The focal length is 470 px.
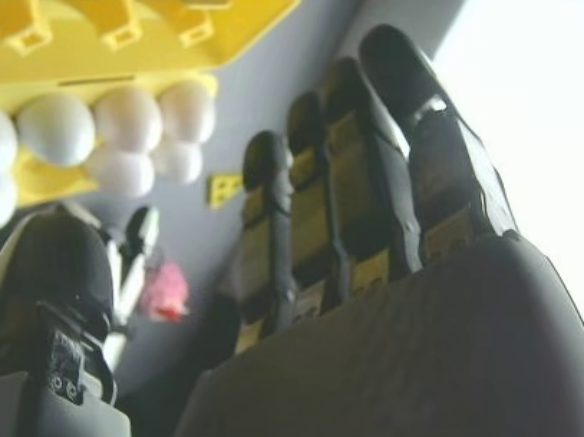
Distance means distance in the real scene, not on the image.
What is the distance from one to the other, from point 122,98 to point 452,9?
0.262 meters

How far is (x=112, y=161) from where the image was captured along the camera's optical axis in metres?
0.299

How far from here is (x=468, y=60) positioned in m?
0.381

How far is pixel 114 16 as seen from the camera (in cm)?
23.1

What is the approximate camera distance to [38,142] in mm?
254

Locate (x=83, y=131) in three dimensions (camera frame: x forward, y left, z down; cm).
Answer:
(26.4, 11.6, -4.9)

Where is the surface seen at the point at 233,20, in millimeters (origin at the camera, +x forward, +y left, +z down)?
(299, 37, -124)

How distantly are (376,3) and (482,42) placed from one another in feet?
0.368

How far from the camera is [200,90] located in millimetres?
316

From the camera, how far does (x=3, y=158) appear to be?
237mm

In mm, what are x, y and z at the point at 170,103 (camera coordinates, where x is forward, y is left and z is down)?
(309, 80, -75)

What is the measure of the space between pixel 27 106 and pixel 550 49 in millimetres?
333

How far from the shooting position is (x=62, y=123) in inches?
10.05

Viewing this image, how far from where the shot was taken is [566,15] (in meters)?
0.315

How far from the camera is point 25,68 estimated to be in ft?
0.775
